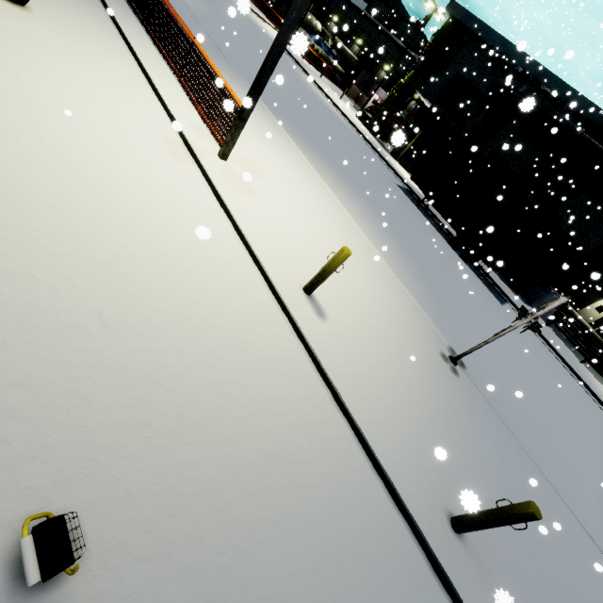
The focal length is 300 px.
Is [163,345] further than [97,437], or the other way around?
[163,345]

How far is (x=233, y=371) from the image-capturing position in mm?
3877

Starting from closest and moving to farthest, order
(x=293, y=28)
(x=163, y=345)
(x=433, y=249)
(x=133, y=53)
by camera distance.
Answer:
(x=163, y=345), (x=293, y=28), (x=133, y=53), (x=433, y=249)

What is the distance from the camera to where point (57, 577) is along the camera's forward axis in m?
2.05

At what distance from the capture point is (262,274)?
546 cm

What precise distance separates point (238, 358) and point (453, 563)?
3904 millimetres

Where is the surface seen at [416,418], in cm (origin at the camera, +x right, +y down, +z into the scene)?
(208, 212, 544)

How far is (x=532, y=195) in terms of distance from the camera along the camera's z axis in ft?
74.6

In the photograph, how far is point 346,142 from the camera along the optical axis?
19.9 m

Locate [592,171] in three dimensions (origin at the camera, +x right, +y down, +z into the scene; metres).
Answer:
(19.87, -8.86, 20.61)

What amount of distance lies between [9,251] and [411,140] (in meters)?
31.1

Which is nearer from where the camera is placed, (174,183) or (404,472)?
(404,472)

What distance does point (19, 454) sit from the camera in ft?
7.54

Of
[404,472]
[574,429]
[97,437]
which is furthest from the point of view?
[574,429]

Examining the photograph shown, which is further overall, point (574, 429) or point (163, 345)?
point (574, 429)

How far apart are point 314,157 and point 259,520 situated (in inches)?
511

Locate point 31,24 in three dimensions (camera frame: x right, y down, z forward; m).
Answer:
(-5.28, -5.41, 5.90)

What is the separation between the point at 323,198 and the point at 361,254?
242 cm

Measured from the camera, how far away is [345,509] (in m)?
3.68

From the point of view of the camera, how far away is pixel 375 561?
3.50m

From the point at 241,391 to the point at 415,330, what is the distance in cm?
546

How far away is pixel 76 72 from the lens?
230 inches

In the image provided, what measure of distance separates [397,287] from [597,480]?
952 cm
